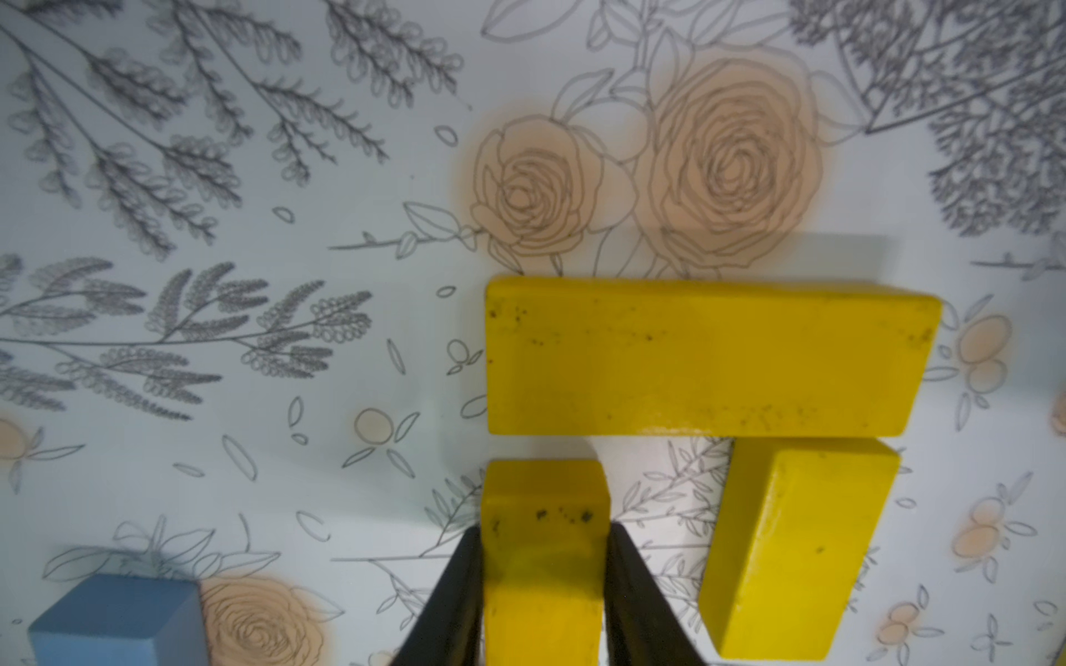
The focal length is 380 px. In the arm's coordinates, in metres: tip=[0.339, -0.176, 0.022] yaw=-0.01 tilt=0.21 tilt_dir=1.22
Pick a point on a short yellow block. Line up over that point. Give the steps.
Short yellow block: pixel (797, 553)
Spot straight below the gripper: (538, 543)
Error right in the picture ≈ 0.062 m
Error up in the picture ≈ 0.002 m
Picture right, in the arm's axes = (cos(yaw), sin(yaw)) = (cos(-0.01), sin(-0.01)) = (1.000, -0.010)
Picture up, in the arm's axes = (-sin(yaw), cos(yaw)) = (0.010, 1.000)
Move = error right × picture right + error up × picture up = 0.062 × (1.000, -0.010) + 0.002 × (0.010, 1.000) = (0.062, 0.001) m
Target = tip + move = (0.339, -0.176) + (0.062, 0.001) = (0.401, -0.175) m
Distance to move = √(0.062² + 0.001²) = 0.062 m
Lined up before the move (within 0.02 m)? 0.062 ≥ 0.02, so no
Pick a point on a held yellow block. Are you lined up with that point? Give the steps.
Held yellow block: pixel (543, 495)
Spot straight below the gripper: (538, 543)
Error right in the picture ≈ 0.001 m
Error up in the picture ≈ 0.018 m
Picture right, in the arm's axes = (cos(yaw), sin(yaw)) = (cos(-0.01), sin(-0.01)) = (1.000, -0.010)
Picture up, in the arm's axes = (-sin(yaw), cos(yaw)) = (0.010, 1.000)
Move = error right × picture right + error up × picture up = 0.001 × (1.000, -0.010) + 0.018 × (0.010, 1.000) = (0.001, 0.018) m
Target = tip + move = (0.339, -0.176) + (0.001, 0.018) = (0.340, -0.158) m
Distance to move = √(0.001² + 0.018²) = 0.018 m
Lined up (within 0.02 m)? 0.018 < 0.02, so yes
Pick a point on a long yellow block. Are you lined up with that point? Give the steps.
Long yellow block: pixel (704, 357)
Spot straight below the gripper: (538, 543)
Error right in the picture ≈ 0.033 m
Error up in the picture ≈ 0.049 m
Picture right, in the arm's axes = (cos(yaw), sin(yaw)) = (cos(-0.01), sin(-0.01)) = (1.000, -0.010)
Picture up, in the arm's axes = (-sin(yaw), cos(yaw)) = (0.010, 1.000)
Move = error right × picture right + error up × picture up = 0.033 × (1.000, -0.010) + 0.049 × (0.010, 1.000) = (0.033, 0.049) m
Target = tip + move = (0.339, -0.176) + (0.033, 0.049) = (0.372, -0.127) m
Distance to move = √(0.033² + 0.049²) = 0.059 m
Lined up (within 0.02 m)? 0.059 ≥ 0.02, so no
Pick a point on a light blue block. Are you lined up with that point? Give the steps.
Light blue block: pixel (116, 619)
Spot straight below the gripper: (538, 543)
Error right in the picture ≈ -0.106 m
Error up in the picture ≈ -0.016 m
Picture right, in the arm's axes = (cos(yaw), sin(yaw)) = (cos(-0.01), sin(-0.01)) = (1.000, -0.010)
Picture up, in the arm's axes = (-sin(yaw), cos(yaw)) = (0.010, 1.000)
Move = error right × picture right + error up × picture up = -0.106 × (1.000, -0.010) + (-0.016) × (0.010, 1.000) = (-0.106, -0.015) m
Target = tip + move = (0.339, -0.176) + (-0.106, -0.015) = (0.233, -0.191) m
Distance to move = √((-0.106)² + (-0.015)²) = 0.107 m
Lined up (within 0.02 m)? 0.107 ≥ 0.02, so no
